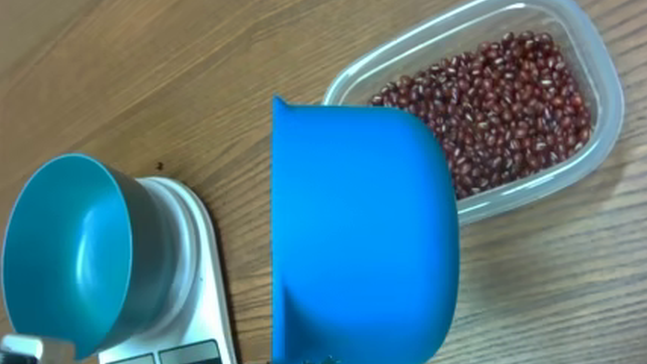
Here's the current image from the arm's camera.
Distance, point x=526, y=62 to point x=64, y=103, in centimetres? 50.8 cm
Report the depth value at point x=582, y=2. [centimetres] 33.1 cm
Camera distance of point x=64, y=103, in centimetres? 57.4 cm
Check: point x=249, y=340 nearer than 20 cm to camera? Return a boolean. false
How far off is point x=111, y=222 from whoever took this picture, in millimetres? 436 mm
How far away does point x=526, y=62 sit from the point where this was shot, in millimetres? 300 mm
